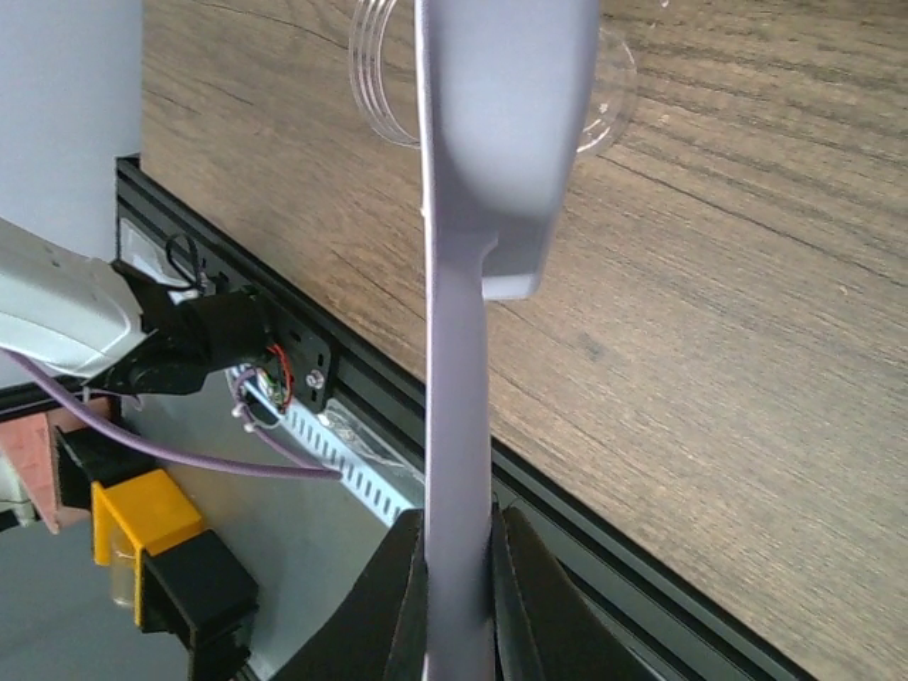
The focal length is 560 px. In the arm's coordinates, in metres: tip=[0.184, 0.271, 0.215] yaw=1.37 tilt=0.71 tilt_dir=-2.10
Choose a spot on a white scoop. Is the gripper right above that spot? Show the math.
White scoop: pixel (505, 67)
Going straight down, the gripper lands at: (744, 338)
Offset right in the image: about 0.000 m
Offset up in the image: about 0.077 m
Image right, in the arm's axes = (cos(yaw), sin(yaw)) = (cos(1.37), sin(1.37)) = (0.199, 0.980)
Image up, in the arm's axes = (-sin(yaw), cos(yaw)) = (-0.980, 0.199)
Move = offset right * image right + offset up * image up = 0.000 * (0.199, 0.980) + 0.077 * (-0.980, 0.199) = (-0.075, 0.015) m
New position = tip + move = (0.184, 0.271) + (-0.075, 0.015) = (0.109, 0.286) m
Length of the move = sqrt((-0.075)^2 + 0.015^2) = 0.076 m
Lined up (within 0.02 m)? 0.076 >= 0.02, so no
